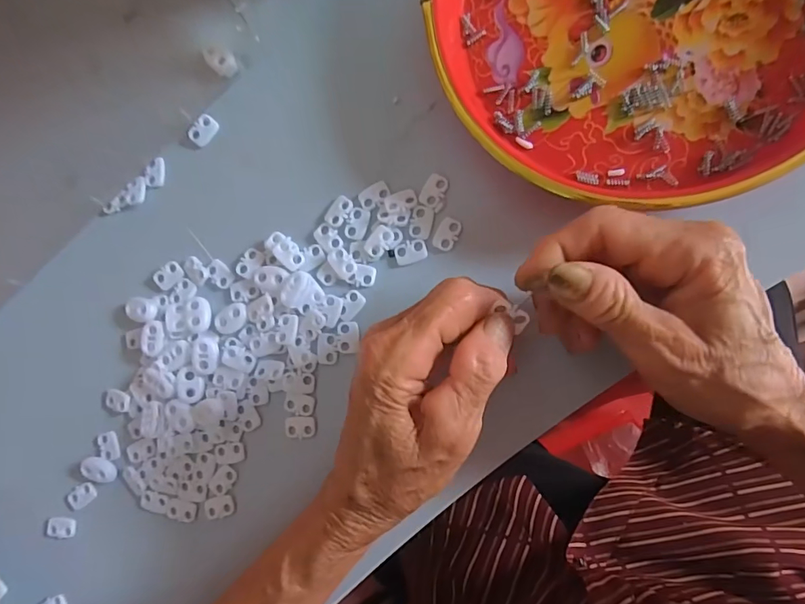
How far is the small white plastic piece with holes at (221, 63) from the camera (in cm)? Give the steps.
Endpoints: (203, 49), (232, 78)
Physical size ≈ 2.4 cm
Size in pixels = √((232 − 203)² + (78 − 49)²) = 41 px
Focal length ≈ 470 px
Depth = focal length × physical size ÷ size in pixels = 470 × 2.4 ÷ 41 = 27.5 cm
